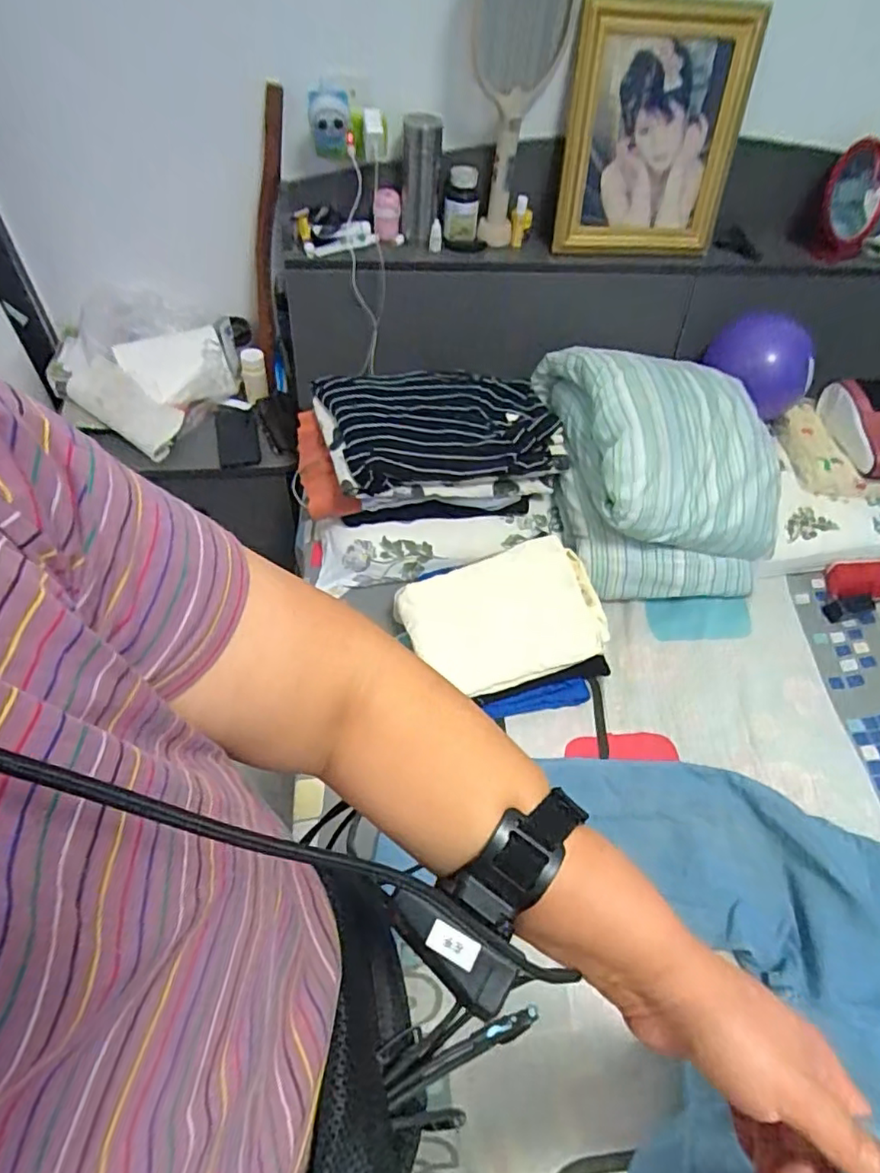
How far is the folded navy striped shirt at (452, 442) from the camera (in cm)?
104.6
